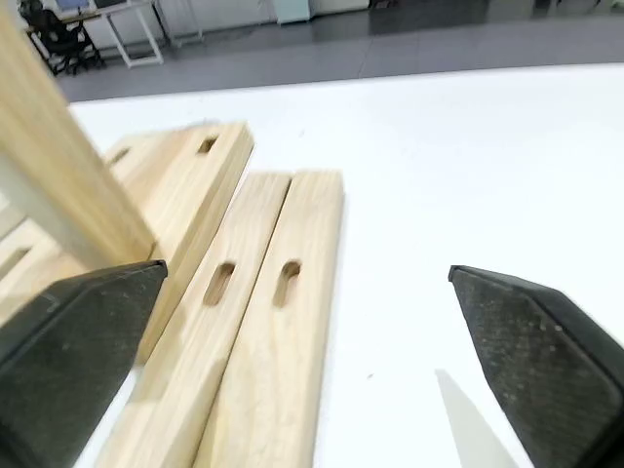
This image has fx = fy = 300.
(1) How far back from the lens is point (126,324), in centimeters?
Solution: 7.9 centimeters
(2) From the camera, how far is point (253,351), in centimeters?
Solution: 12.6 centimeters
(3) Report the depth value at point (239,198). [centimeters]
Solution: 20.7 centimeters
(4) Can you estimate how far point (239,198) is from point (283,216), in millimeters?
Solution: 43 millimeters
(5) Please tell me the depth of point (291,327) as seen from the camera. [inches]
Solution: 5.2 inches
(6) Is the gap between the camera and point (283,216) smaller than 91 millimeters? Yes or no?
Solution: no
